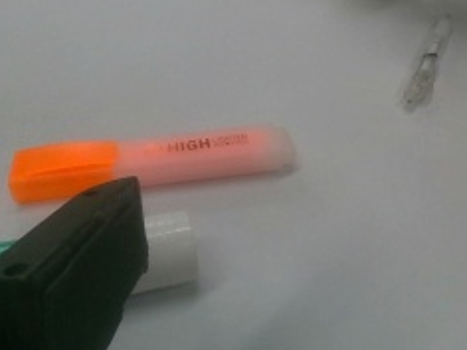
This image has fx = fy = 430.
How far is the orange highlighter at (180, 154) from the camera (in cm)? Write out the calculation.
True size ~ 12.1 cm
Endpoints: (7, 177), (290, 141)
Size in the image = sqrt((290 - 7)**2 + (177 - 141)**2) = 285 px
Depth = focal length * true size / size in the image = 430 * 12.1 / 285 = 18.3 cm
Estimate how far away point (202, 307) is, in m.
0.156
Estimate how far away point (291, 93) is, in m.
0.259
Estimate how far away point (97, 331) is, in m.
0.071
